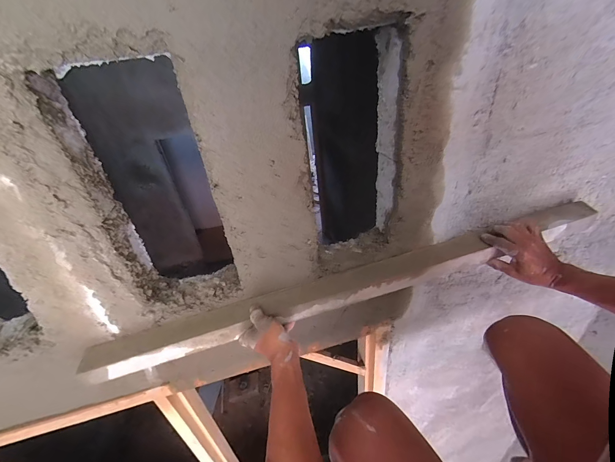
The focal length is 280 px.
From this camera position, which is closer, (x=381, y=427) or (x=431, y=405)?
(x=381, y=427)

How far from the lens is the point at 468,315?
0.796 metres

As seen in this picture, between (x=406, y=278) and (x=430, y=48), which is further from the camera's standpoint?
(x=406, y=278)

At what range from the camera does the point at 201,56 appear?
0.335 m

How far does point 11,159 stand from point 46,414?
0.556m

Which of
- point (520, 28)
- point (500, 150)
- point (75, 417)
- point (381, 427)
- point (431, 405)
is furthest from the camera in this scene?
point (431, 405)

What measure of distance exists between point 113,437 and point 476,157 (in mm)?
2215

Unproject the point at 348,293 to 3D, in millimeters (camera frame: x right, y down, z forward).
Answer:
(78, 120, 530)

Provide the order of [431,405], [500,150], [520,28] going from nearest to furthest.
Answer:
[520,28] → [500,150] → [431,405]

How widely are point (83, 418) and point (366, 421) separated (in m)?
0.642

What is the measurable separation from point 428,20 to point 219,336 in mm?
588

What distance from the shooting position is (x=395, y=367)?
2.740 ft

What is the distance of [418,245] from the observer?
1.947 ft

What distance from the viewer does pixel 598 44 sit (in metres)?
0.483

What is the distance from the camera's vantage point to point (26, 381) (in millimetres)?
522

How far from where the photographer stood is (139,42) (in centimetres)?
32.4

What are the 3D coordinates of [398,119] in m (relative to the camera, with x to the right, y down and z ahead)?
(0.149, -0.182, 0.452)

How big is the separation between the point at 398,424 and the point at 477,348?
685 millimetres

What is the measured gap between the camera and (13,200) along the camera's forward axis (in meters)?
0.364

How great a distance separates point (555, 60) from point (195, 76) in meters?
0.595

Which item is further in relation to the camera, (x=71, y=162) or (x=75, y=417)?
(x=75, y=417)

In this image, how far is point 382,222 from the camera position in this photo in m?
0.608

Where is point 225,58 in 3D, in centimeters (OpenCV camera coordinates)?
(-10.1, -21.1, 34.1)
